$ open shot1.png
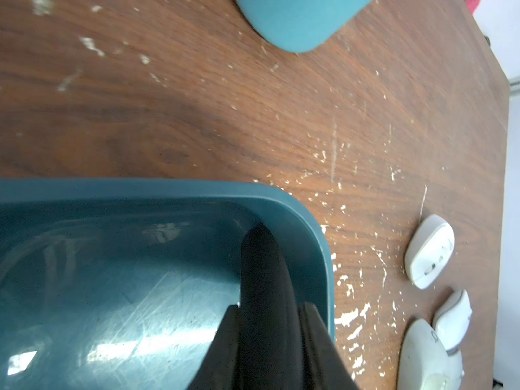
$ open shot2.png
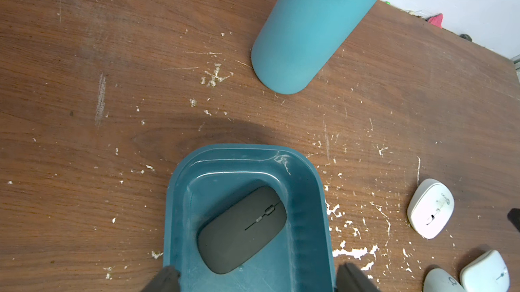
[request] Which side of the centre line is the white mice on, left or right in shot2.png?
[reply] right
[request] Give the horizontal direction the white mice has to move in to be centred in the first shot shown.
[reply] left
